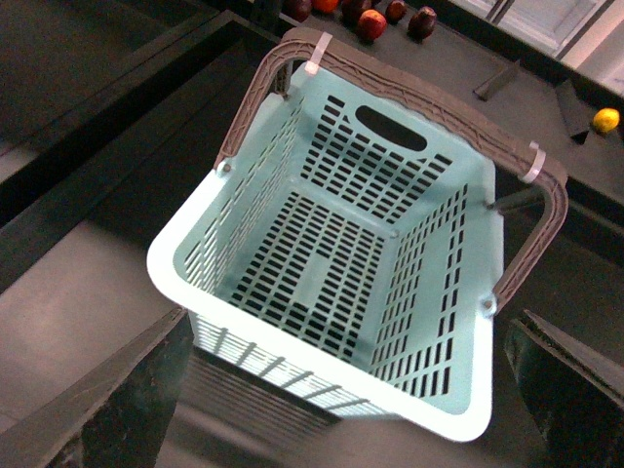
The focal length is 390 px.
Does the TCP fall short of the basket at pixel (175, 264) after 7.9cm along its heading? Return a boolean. true
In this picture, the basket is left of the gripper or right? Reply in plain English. From what I can see, left.
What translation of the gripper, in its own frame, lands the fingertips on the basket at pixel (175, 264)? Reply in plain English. Go 11.0cm to the left, 9.4cm down and 16.5cm forward.
